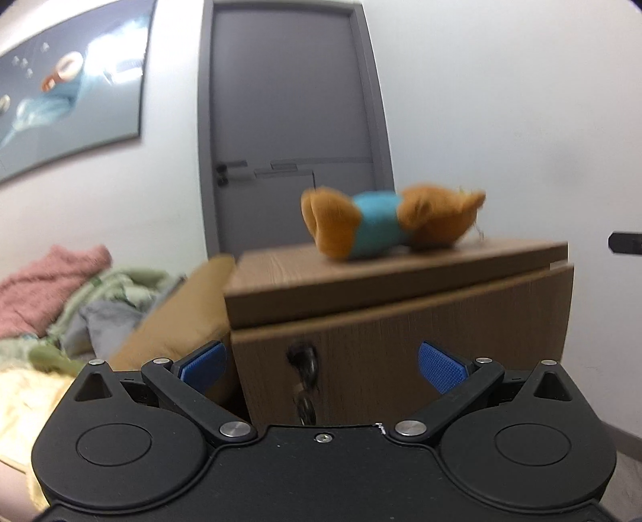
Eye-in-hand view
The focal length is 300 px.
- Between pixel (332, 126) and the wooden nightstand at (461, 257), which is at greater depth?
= pixel (332, 126)
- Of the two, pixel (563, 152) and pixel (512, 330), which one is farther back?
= pixel (563, 152)
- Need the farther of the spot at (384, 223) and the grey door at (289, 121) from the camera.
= grey door
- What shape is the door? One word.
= Rectangular
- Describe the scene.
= A black gripper with blue pads faces a wooden cabinet with an orange and blue plush toy lying on top. To the left are piled fabrics and a tan cushion, with a picture hanging on the wall above. A grey door stands in the background between pale walls.
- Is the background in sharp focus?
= No, the background looks slightly soft and blurry.
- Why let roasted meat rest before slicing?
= Resting helps the meat hold on to its juices when it is cut.
